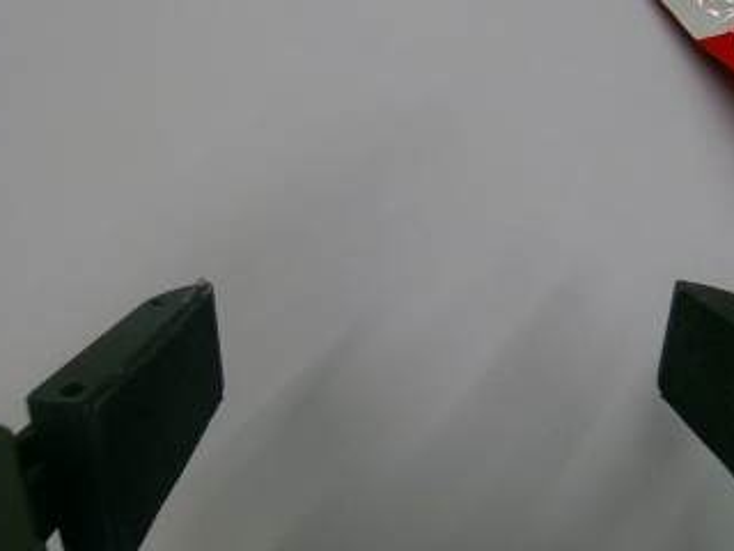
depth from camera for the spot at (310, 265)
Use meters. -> 0.141
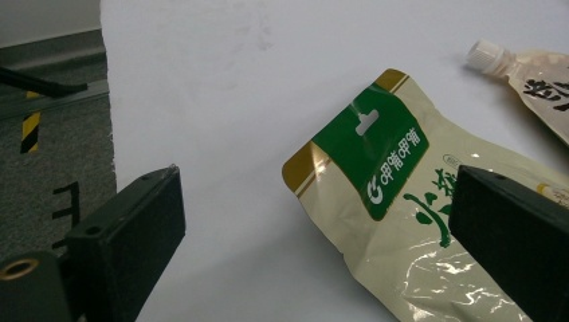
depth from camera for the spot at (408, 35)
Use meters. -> 0.247
